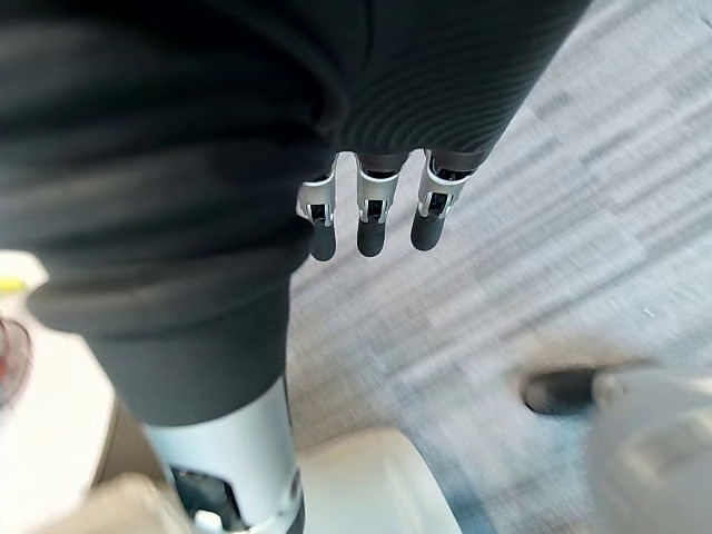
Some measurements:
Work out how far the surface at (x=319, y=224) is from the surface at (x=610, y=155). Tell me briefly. Straight line: 0.604 m.
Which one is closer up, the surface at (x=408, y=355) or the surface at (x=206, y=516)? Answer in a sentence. The surface at (x=206, y=516) is closer.
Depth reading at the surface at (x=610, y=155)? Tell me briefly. Roughly 0.537 m from the viewpoint.
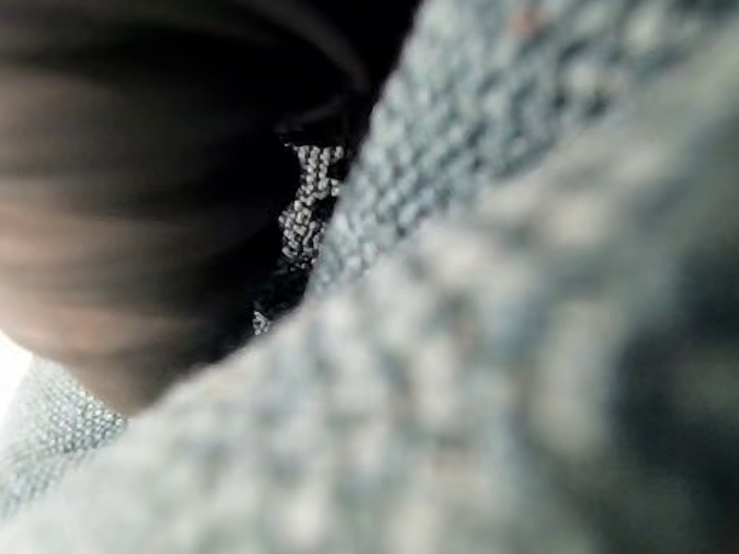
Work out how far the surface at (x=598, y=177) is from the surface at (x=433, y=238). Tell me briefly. Straight line: 0.015 m.
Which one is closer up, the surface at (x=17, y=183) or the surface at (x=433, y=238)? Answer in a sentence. The surface at (x=433, y=238) is closer.
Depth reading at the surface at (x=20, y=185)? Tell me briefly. Roughly 0.080 m from the viewpoint.
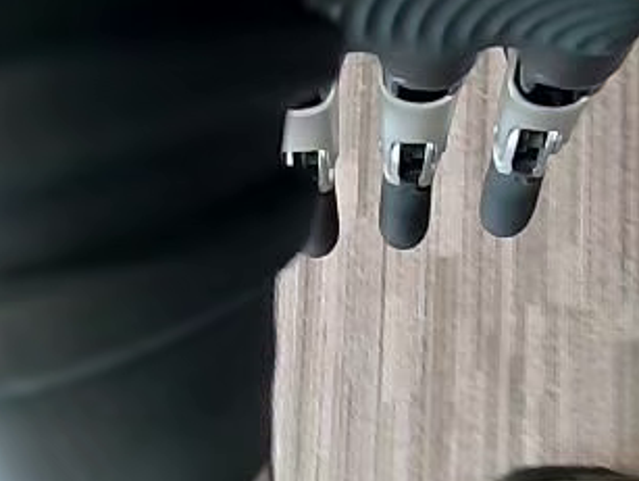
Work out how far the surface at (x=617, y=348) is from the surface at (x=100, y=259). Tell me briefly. Straight line: 0.551 m.
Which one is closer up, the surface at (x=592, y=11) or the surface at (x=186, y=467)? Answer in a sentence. The surface at (x=186, y=467) is closer.
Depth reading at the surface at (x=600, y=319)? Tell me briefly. Roughly 0.533 m from the viewpoint.
